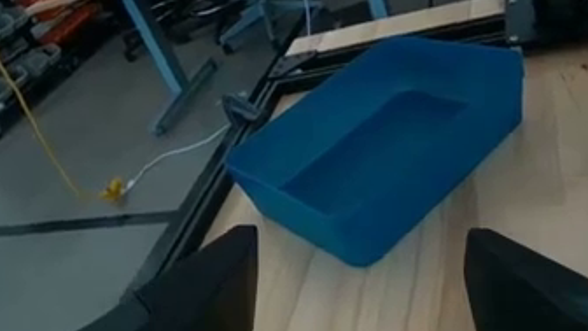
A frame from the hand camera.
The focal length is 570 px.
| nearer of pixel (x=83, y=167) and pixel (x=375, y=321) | Pixel (x=375, y=321). |
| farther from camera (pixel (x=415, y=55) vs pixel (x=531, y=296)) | Pixel (x=415, y=55). |
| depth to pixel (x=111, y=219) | 265 cm. |
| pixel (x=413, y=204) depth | 47 cm. |
